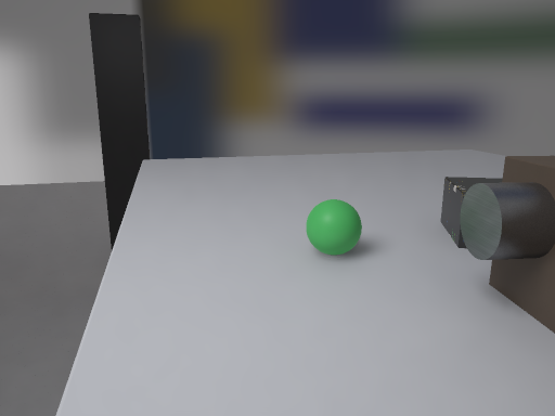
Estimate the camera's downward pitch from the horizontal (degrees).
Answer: approx. 14 deg
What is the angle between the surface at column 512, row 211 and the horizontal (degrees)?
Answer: approx. 61 deg
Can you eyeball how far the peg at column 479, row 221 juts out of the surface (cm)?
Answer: approx. 2.9 centimeters
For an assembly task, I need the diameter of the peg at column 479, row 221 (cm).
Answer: approx. 3.9 centimeters
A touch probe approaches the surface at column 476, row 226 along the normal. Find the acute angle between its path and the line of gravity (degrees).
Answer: approx. 90 deg
